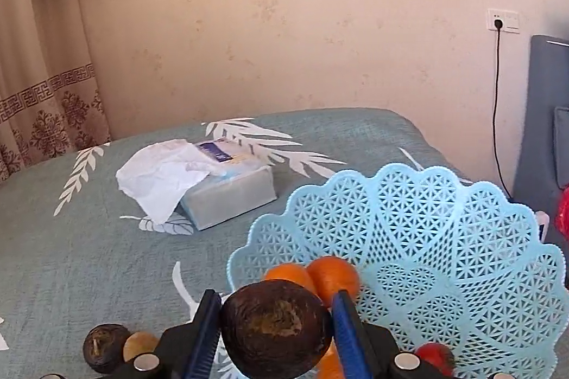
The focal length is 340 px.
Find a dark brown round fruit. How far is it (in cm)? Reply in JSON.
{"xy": [276, 331], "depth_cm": 10.8}
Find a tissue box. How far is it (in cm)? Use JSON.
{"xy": [223, 186], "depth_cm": 31.9}
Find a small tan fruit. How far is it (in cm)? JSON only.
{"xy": [139, 344], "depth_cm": 20.2}
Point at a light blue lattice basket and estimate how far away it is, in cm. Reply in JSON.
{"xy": [451, 240], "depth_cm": 23.7}
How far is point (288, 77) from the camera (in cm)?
105.2
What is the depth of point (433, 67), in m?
1.033
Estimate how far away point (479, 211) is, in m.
0.222
